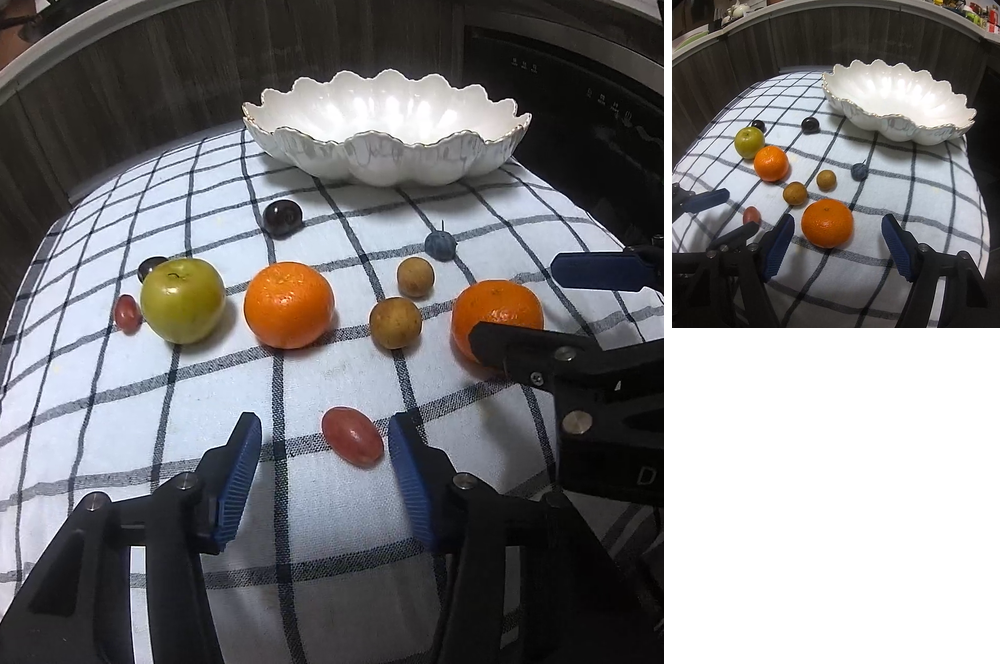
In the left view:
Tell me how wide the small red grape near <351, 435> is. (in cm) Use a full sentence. For the small red grape near <351, 435>, the width is 2.0 cm.
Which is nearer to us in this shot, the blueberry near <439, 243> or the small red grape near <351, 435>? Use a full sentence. Of the small red grape near <351, 435> and the blueberry near <439, 243>, the one nearer the lens is the small red grape.
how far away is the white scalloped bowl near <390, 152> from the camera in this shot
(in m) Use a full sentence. The depth of the white scalloped bowl near <390, 152> is 0.186 m.
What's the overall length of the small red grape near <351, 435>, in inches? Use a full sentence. The longest side of the small red grape near <351, 435> is approximately 1.2 in.
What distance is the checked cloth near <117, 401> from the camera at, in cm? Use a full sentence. Along the camera's viewing axis, the checked cloth near <117, 401> is 15.8 cm out.
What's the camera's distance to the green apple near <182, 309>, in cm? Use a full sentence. The camera is separated from the green apple near <182, 309> by 15.0 cm.
